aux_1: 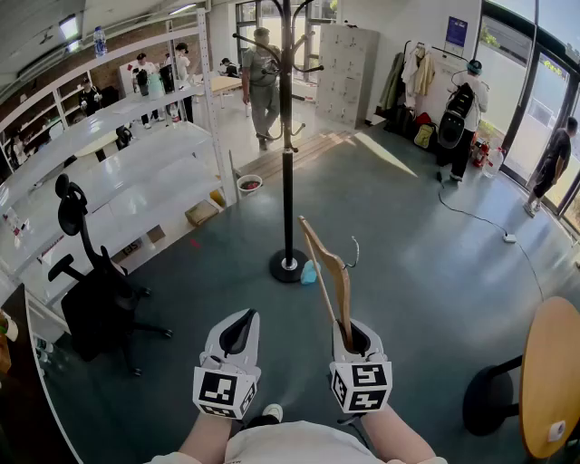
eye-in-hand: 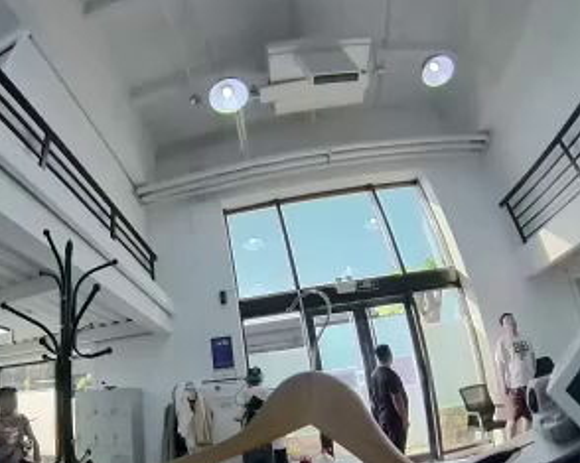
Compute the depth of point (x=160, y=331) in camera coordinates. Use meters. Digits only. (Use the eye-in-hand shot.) 3.61
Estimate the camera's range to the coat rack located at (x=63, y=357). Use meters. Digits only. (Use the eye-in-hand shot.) 0.59
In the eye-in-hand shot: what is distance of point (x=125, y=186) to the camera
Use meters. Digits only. 4.04
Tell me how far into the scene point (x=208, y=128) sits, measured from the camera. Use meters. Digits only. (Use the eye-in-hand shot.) 5.05
